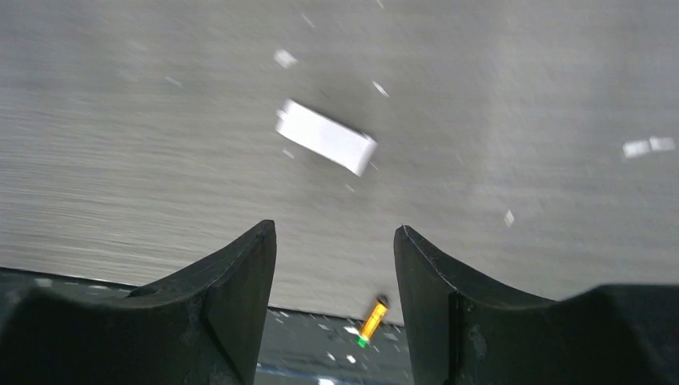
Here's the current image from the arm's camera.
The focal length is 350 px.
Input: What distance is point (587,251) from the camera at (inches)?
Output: About 9.2 inches.
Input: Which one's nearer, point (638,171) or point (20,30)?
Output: Point (638,171).
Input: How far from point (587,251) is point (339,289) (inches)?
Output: About 6.9 inches.
